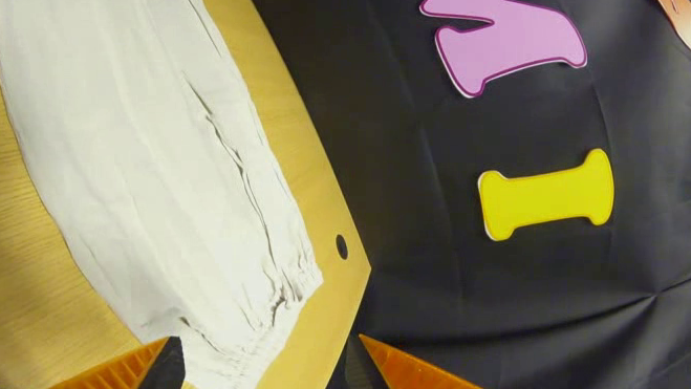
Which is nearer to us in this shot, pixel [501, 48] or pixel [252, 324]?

pixel [252, 324]

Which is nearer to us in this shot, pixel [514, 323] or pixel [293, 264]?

pixel [293, 264]

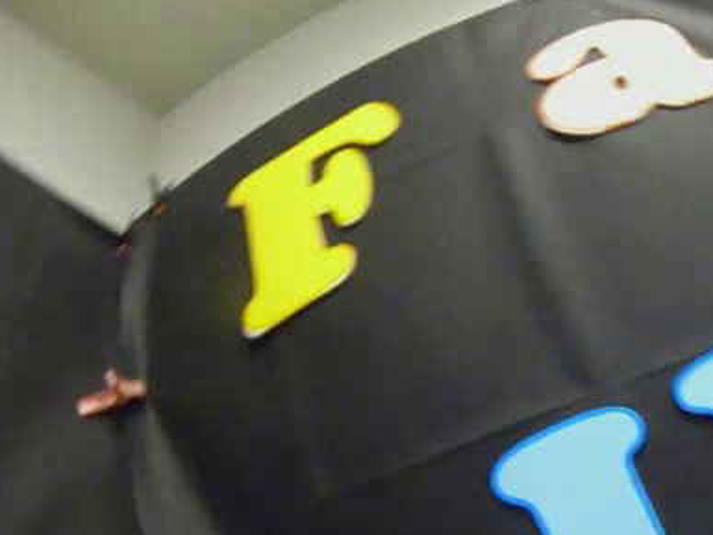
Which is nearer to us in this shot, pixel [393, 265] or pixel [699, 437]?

pixel [699, 437]

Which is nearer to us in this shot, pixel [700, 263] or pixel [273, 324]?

pixel [700, 263]

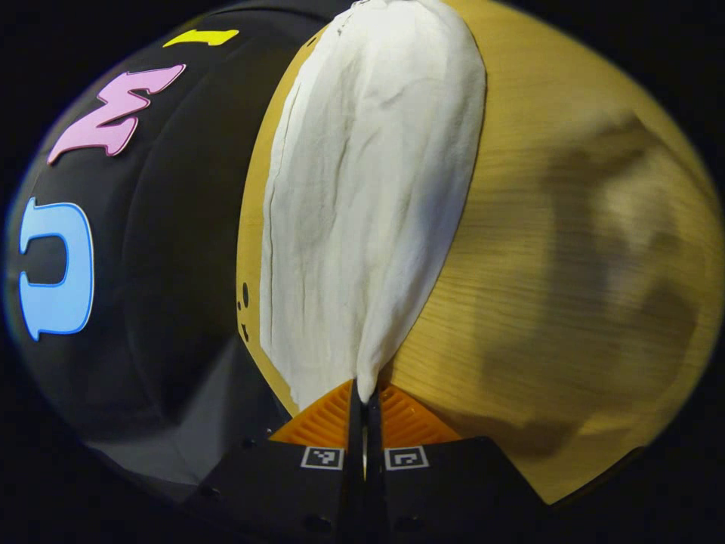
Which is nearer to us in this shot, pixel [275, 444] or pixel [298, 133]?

pixel [275, 444]

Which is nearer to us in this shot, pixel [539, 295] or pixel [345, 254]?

pixel [539, 295]

